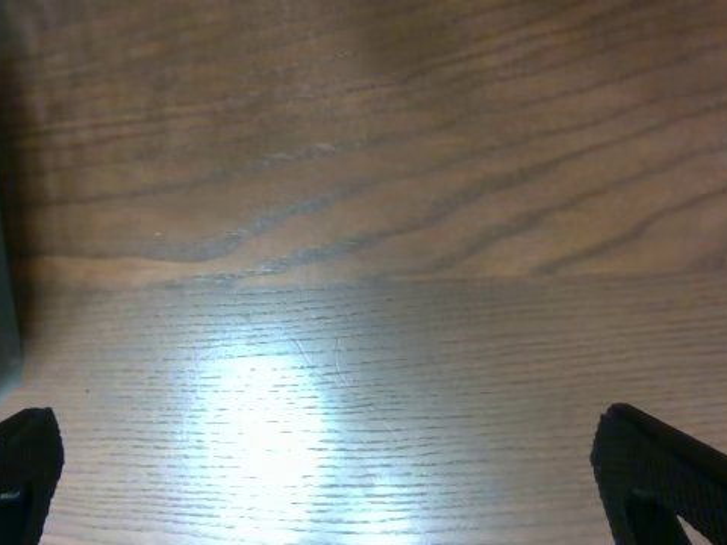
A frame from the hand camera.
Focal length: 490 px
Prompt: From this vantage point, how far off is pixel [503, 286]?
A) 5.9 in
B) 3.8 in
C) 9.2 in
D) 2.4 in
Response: C) 9.2 in

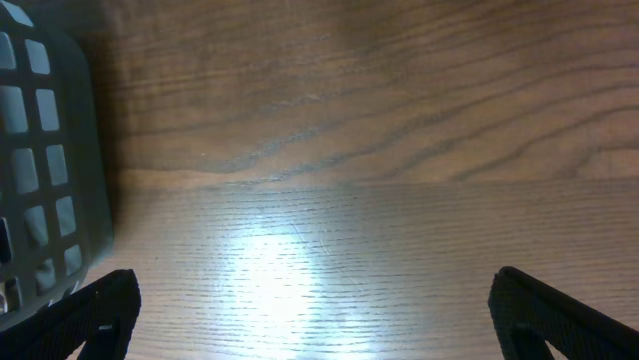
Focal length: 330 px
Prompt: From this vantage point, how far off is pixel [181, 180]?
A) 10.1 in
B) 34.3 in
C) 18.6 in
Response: A) 10.1 in

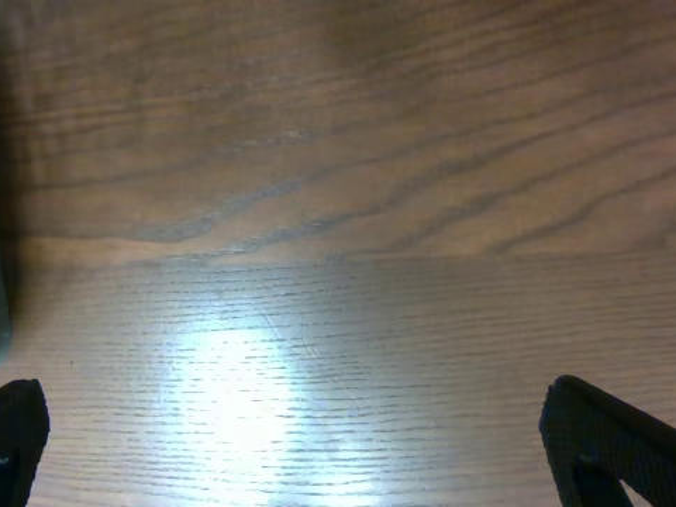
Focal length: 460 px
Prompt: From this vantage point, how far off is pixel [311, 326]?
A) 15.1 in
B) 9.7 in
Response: B) 9.7 in

